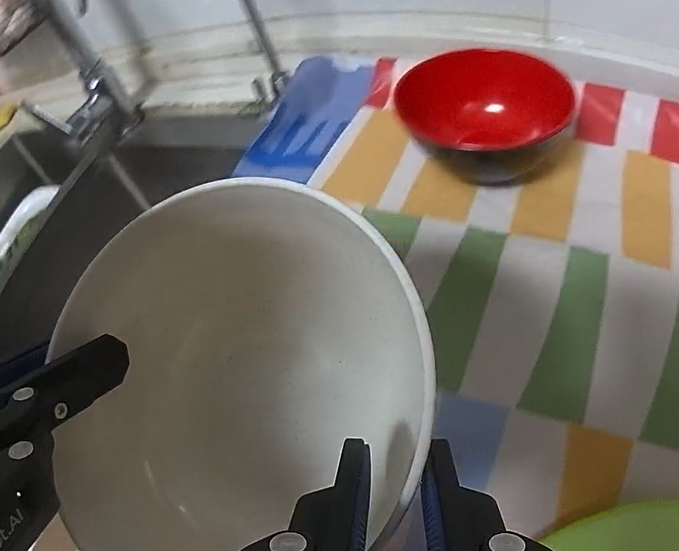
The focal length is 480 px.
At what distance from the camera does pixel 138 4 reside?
0.48m

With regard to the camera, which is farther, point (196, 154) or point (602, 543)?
point (196, 154)

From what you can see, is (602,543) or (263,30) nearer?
(602,543)

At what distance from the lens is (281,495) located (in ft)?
0.50

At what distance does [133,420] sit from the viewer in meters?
0.16

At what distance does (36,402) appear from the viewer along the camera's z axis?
115 millimetres

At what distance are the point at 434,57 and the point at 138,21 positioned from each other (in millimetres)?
413

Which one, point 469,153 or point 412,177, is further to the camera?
point 412,177

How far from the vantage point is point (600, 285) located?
246 millimetres

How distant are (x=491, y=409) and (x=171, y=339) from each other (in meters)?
0.16

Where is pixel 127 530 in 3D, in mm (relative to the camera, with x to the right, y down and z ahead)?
(-74, 82, 131)

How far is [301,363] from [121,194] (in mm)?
482

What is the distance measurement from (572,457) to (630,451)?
0.03 meters

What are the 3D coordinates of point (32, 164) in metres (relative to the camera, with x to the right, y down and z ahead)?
(-0.619, -0.236, 0.797)

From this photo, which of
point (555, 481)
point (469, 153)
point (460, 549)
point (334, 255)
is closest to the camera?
point (460, 549)

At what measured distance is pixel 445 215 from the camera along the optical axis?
0.998 feet

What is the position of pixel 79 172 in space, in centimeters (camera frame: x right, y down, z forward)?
(-32.8, -13.6, 52.8)

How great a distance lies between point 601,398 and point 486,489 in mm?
76

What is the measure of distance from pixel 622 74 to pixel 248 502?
390 mm

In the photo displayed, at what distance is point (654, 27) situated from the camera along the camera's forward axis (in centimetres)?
27.6

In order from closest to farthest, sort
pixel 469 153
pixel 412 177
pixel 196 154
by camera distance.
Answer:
1. pixel 469 153
2. pixel 412 177
3. pixel 196 154

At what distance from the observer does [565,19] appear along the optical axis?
12.39 inches

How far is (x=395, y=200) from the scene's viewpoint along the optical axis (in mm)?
323
